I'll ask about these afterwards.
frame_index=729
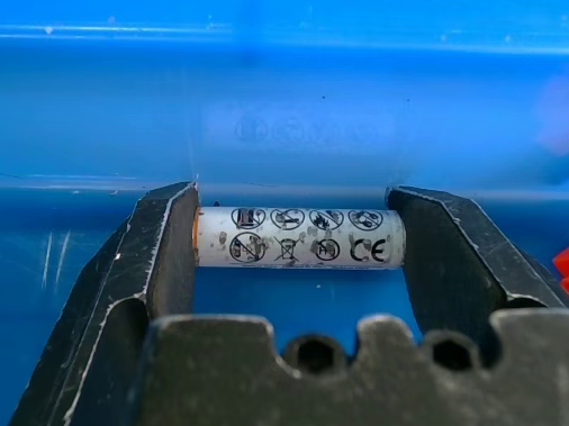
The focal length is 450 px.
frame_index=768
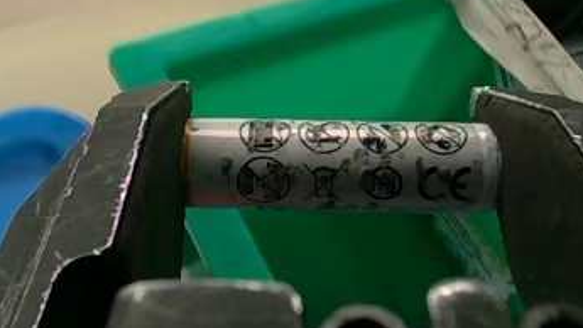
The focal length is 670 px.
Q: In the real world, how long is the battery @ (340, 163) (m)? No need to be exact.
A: 0.05
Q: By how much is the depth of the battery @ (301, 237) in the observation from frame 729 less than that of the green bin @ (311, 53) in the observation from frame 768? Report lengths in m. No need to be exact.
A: 0.10
